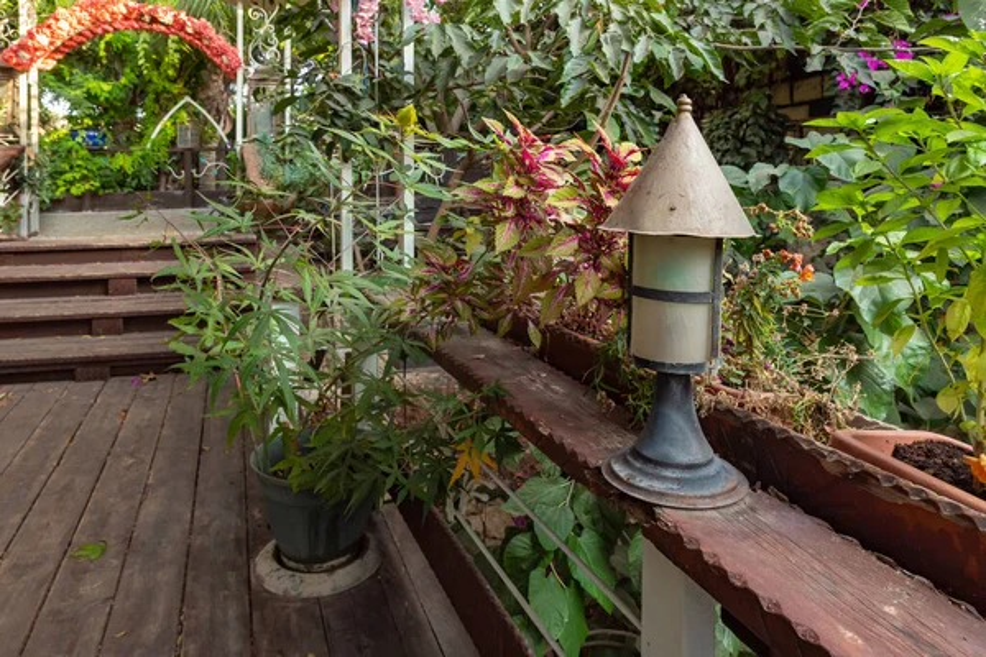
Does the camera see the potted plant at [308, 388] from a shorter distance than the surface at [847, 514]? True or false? False.
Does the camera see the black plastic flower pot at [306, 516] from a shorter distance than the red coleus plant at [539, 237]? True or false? False.
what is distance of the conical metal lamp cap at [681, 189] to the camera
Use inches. Approximately 42.1 inches.
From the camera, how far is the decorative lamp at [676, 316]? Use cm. The depth is 110.0 centimetres.
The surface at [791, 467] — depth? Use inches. About 44.2 inches from the camera.
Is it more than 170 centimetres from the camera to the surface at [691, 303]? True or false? False.
